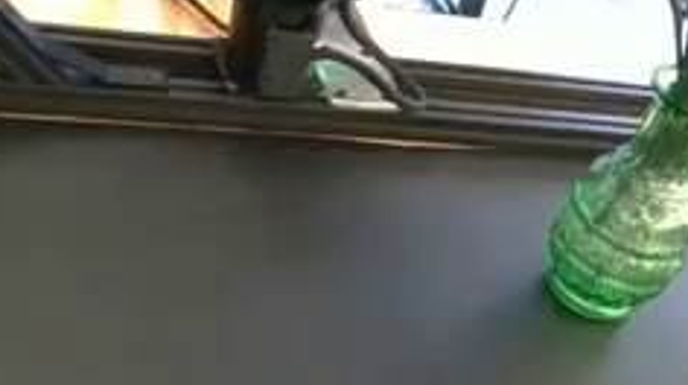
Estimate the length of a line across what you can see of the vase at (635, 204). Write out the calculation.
Actual size ≈ 12.5 cm
Endpoints: (584, 317), (682, 102)
Apparent size = √((682 − 584)² + (317 − 102)²) = 236 px
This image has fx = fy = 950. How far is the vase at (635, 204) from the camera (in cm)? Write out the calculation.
Distance from the camera = focal length × actual size ÷ apparent size = 950 × 12.5 ÷ 236 = 50.3 cm
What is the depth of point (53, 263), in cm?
47.5
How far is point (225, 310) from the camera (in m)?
0.48
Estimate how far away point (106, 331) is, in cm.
45.1
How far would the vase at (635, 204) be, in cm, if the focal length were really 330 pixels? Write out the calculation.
Distance from the camera = focal length × actual size ÷ apparent size = 330 × 12.5 ÷ 236 = 17.5 cm
